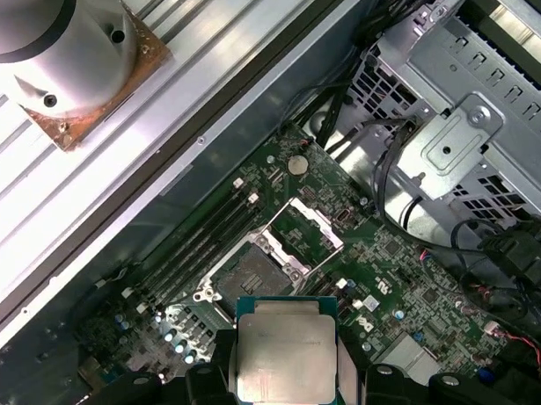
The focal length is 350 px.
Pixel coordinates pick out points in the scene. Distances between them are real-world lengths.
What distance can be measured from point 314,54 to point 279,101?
0.140 ft

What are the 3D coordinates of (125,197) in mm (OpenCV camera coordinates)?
(-82, -3, 197)

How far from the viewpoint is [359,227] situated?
0.34 m

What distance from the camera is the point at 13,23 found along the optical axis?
250 millimetres

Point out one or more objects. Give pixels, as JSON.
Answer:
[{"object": "cpu cover", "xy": [325, 222]}]

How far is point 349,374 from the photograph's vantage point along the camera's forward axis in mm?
128

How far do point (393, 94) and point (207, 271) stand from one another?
0.23 m

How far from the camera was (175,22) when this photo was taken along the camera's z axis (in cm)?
38.2

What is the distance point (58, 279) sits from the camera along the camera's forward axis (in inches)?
7.61

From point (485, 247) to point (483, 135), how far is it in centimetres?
9.3

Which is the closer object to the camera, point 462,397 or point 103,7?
point 462,397

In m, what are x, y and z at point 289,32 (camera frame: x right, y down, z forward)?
(0.011, -0.099, 0.203)

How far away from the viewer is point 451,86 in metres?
0.27

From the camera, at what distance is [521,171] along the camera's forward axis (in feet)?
0.87

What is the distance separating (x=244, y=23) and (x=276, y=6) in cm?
4.0

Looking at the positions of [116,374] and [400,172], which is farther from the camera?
[116,374]

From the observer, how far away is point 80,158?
0.37 metres

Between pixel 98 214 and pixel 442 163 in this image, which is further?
pixel 442 163
